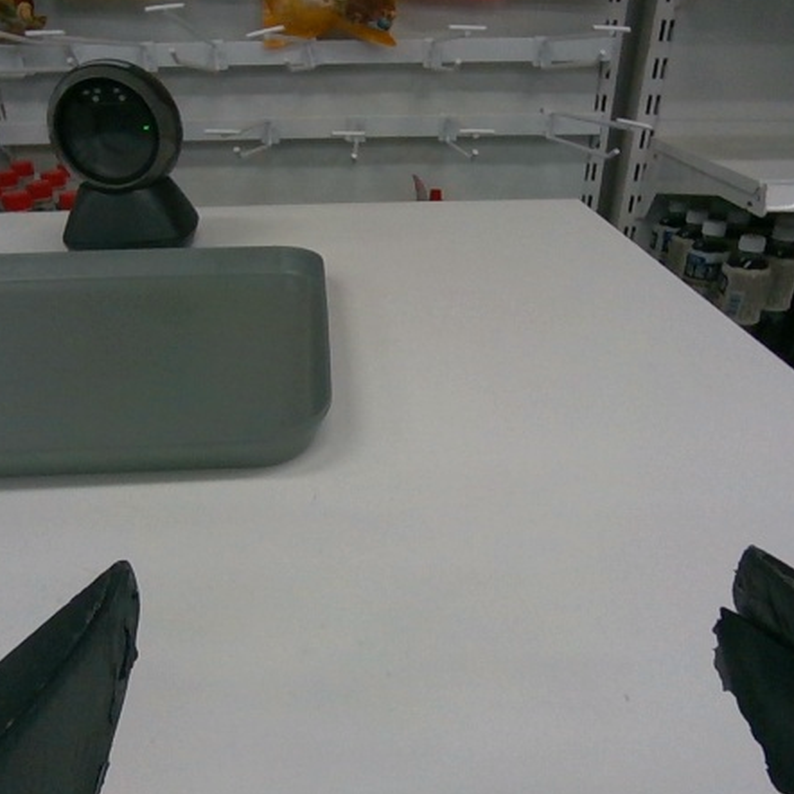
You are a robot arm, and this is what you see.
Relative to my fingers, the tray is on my left.
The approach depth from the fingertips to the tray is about 31.5 centimeters.
